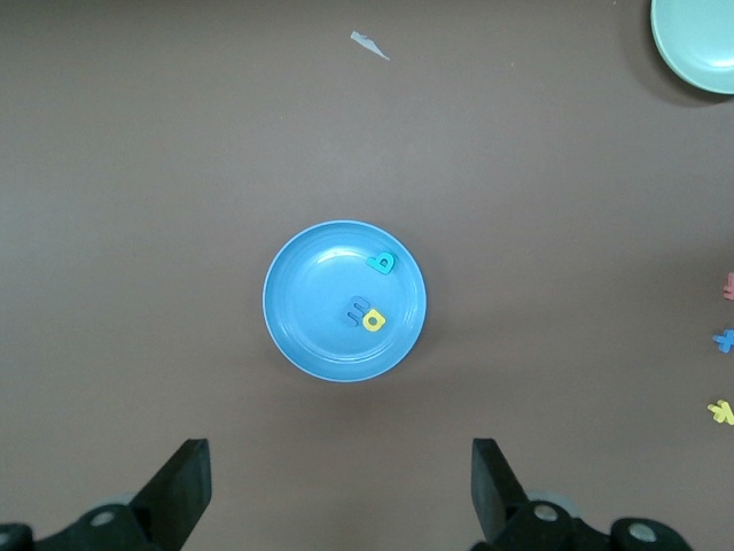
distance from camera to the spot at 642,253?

55.0 cm

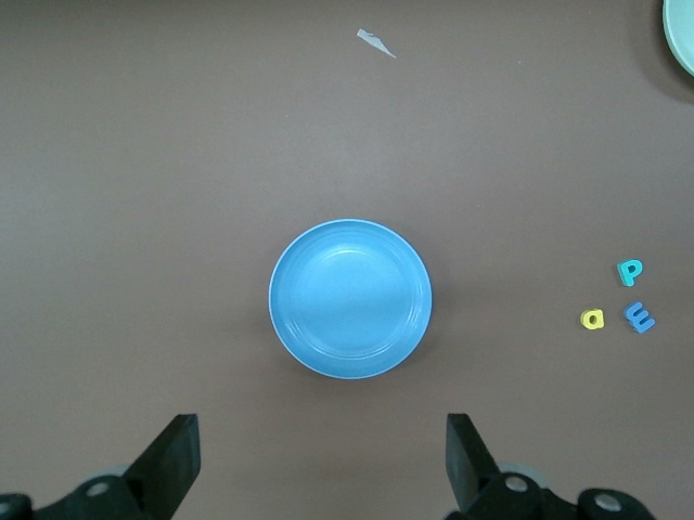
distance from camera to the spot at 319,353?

52.7 cm

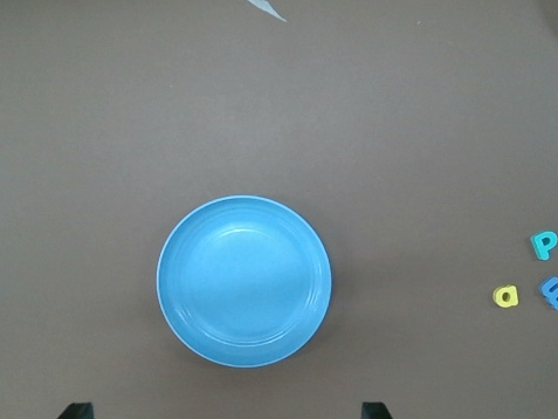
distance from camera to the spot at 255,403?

53.5 cm

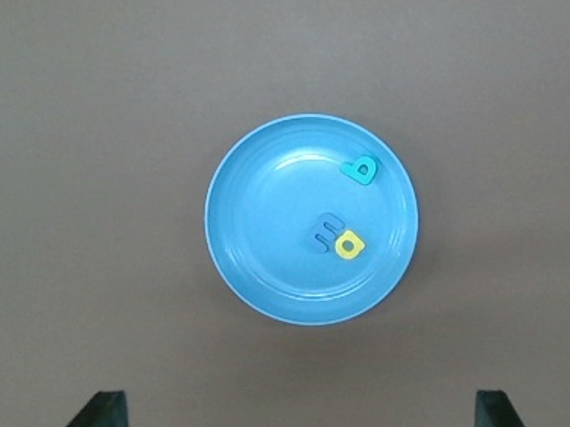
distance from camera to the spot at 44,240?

60.2 cm

